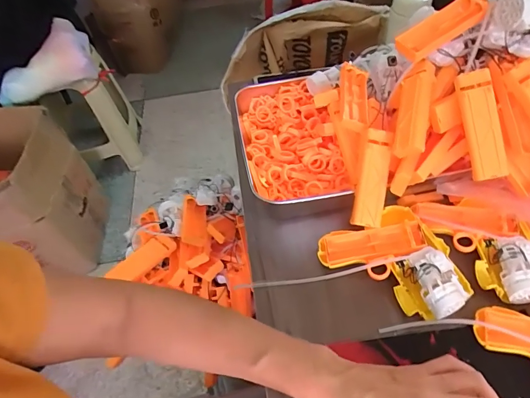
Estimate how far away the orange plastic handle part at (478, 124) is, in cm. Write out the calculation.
Edges: (471, 71), (492, 179)
Physical size ≈ 11.0 cm
Size in pixels = sqrt((492 - 471)^2 + (179 - 71)^2) = 110 px
Focal length ≈ 380 px
Depth = focal length * physical size / size in pixels = 380 * 11.0 / 110 = 38.0 cm
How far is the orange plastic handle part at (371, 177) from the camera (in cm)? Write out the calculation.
Edges: (380, 129), (365, 227)
Physical size ≈ 11.0 cm
Size in pixels = sqrt((380 - 365)^2 + (227 - 129)^2) = 99 px
Depth = focal length * physical size / size in pixels = 380 * 11.0 / 99 = 42.2 cm
